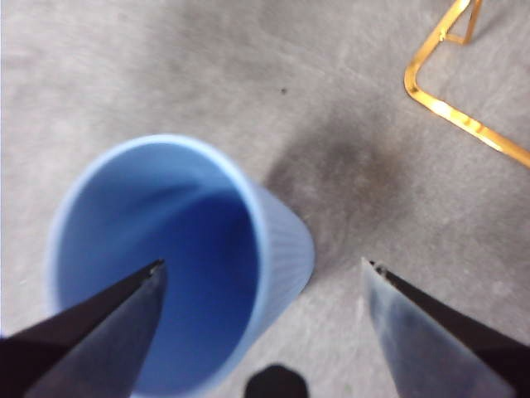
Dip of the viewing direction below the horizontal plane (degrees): 68 deg
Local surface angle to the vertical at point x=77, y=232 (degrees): 14 deg
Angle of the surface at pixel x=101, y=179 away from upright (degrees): 10 deg
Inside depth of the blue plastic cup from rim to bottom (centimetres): 10.3 centimetres
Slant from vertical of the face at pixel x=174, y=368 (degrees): 8 deg
